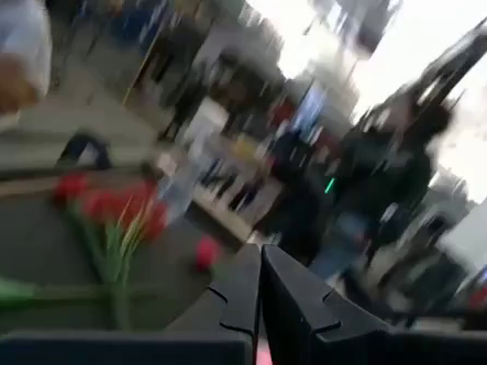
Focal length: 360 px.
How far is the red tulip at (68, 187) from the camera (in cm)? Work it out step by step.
Real size ≈ 4.7 cm
Edge pixels: (55, 192), (87, 181)
Size in pixels = √((87 − 55)² + (192 − 181)²) = 34 px
Distance = focal length × real size ÷ size in pixels = 360 × 4.7 ÷ 34 = 49.8 cm
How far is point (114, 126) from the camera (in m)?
3.89
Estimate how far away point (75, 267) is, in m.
0.42
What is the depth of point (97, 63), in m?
4.97
